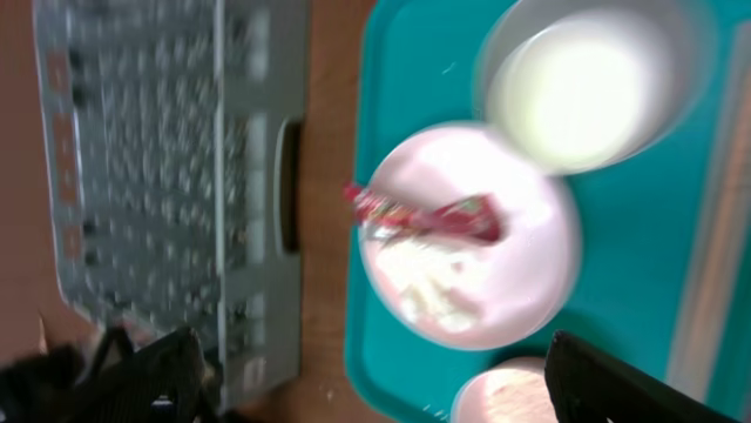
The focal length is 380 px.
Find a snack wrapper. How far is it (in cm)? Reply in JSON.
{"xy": [467, 219], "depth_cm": 32.2}
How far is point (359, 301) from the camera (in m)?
0.410
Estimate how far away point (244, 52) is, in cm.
36.4
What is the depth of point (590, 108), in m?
0.197
